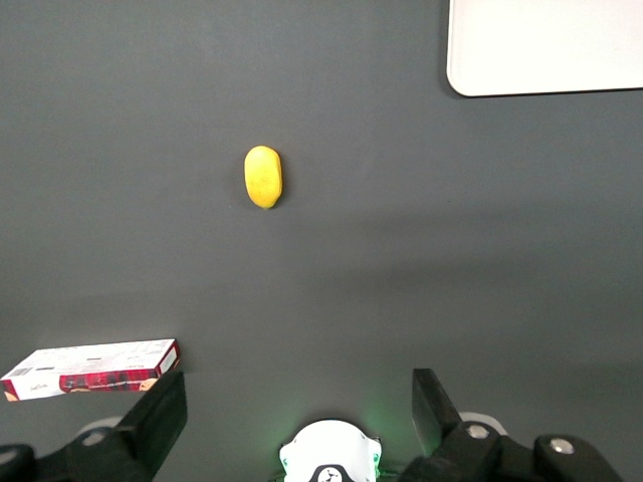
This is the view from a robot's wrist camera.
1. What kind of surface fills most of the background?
plain dark grey surface
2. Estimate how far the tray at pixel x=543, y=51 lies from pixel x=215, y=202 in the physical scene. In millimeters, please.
501
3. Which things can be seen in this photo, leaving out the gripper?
yellow oval object, red and white box, white flat-sided object
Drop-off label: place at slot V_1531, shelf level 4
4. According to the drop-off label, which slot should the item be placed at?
V_1531
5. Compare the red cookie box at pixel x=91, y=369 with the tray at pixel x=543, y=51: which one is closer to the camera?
tray
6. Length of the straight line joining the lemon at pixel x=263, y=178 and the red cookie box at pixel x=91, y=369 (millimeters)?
410
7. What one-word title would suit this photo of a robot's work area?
Workspace
